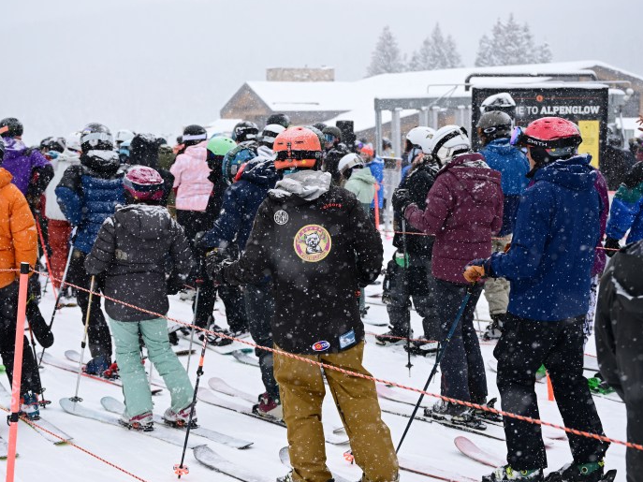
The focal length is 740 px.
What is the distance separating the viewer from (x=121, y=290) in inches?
225

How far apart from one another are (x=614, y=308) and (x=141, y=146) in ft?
27.1

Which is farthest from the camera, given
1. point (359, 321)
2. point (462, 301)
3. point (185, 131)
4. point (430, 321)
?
point (185, 131)

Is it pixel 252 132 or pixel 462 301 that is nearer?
pixel 462 301

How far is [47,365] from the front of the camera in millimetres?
7496

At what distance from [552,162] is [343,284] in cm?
140

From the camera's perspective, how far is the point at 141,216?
572cm

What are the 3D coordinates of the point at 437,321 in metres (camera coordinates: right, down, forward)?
(0.91, 0.63, 5.88)

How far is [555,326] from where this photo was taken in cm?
428

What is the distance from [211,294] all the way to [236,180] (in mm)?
2235

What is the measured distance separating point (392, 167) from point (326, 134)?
8764 mm

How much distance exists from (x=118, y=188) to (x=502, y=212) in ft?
12.0

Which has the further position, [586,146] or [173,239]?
[586,146]

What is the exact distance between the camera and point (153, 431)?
5709 millimetres

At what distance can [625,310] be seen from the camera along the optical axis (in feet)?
7.74

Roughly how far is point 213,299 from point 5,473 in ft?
11.6

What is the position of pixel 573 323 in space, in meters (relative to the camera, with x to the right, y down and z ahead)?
(1.45, 0.48, 4.32)

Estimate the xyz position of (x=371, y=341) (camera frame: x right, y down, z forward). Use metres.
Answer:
(0.57, 1.15, 8.52)

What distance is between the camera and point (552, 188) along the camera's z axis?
4.17m

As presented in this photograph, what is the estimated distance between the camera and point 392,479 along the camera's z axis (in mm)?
4229

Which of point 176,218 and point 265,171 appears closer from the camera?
point 265,171

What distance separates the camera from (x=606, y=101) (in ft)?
34.9

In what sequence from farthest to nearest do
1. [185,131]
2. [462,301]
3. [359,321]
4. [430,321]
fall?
[185,131]
[430,321]
[462,301]
[359,321]
